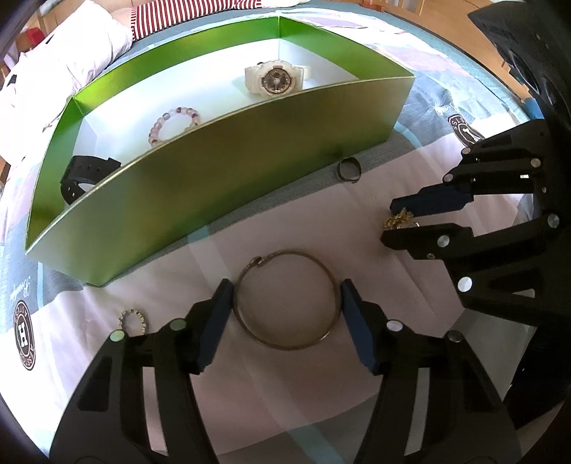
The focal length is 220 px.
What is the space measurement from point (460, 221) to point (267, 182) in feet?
0.526

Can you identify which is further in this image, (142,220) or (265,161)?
(265,161)

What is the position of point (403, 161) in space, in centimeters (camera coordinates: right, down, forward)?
(10.2, -5.7, 16.5)

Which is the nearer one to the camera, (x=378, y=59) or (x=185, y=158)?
(x=185, y=158)

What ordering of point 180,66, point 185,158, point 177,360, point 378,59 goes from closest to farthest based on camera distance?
point 177,360, point 185,158, point 378,59, point 180,66

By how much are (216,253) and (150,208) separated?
4.9cm

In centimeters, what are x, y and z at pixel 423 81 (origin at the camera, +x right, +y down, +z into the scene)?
(22.8, -24.2, 25.0)

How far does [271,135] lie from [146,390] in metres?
0.166

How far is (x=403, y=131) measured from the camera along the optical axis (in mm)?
184

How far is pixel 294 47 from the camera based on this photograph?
0.203 m

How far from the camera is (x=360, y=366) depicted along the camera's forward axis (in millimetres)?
100

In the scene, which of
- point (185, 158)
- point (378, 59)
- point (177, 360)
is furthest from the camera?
point (378, 59)

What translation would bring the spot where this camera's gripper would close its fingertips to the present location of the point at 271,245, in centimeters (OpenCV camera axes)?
(-0.8, -2.4, 0.0)

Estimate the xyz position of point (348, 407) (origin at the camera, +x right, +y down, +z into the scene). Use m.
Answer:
(0.035, 0.102, 0.089)

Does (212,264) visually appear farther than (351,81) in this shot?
Yes

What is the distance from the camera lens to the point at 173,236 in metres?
0.124

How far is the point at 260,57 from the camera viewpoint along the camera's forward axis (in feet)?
0.741

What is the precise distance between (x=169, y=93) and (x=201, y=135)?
0.668 feet

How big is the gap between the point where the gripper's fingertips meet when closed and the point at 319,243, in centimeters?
3.2

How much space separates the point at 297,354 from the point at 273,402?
33 mm

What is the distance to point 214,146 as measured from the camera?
0.289 ft

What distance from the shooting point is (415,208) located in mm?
128

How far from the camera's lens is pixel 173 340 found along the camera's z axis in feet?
0.211

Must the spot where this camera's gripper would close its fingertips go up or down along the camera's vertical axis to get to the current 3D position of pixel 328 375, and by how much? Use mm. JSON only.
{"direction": "down", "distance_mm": 46}

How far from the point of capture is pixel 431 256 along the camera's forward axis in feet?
0.316

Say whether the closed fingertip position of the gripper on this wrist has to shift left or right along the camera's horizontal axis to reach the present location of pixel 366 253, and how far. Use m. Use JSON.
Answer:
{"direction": "right", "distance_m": 0.051}

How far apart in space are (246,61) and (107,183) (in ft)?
0.825
